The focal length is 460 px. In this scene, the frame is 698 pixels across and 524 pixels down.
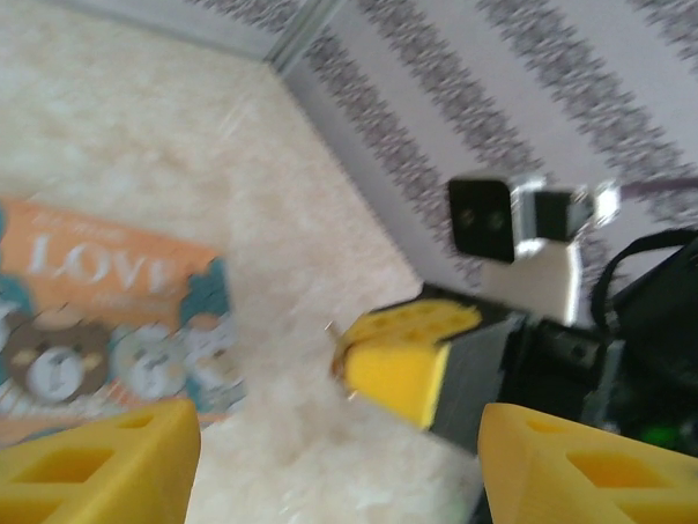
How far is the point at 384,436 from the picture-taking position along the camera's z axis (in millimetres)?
469

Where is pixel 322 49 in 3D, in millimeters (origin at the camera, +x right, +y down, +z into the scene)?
(-47, -386, 818)

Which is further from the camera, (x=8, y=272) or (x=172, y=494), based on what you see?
(x=8, y=272)

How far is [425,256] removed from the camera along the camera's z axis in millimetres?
783

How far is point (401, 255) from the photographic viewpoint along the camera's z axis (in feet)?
2.637

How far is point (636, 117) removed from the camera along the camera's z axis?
605mm

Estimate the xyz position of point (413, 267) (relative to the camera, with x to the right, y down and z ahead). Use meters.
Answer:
(0.111, 0.010, 0.798)

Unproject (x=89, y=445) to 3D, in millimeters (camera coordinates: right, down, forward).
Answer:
(-41, 29, 70)

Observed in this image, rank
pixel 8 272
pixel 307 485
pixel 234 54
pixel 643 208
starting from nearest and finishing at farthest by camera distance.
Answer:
pixel 8 272, pixel 307 485, pixel 643 208, pixel 234 54

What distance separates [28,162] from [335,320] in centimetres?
33.0

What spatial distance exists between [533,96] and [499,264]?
1.776 ft

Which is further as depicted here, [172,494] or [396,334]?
[396,334]

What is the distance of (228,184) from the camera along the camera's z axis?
525 mm

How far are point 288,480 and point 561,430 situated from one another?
0.331 metres

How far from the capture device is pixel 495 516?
0.088m

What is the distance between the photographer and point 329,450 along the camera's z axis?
40.9cm

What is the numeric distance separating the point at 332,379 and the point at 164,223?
8.85 inches

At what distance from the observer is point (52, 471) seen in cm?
6.8

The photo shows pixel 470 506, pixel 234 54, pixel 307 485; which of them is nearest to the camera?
pixel 307 485

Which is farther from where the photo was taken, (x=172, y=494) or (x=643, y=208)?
(x=643, y=208)

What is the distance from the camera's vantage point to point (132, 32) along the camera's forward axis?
0.561m

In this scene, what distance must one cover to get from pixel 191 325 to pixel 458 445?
0.185 meters

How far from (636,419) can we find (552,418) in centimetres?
23.3
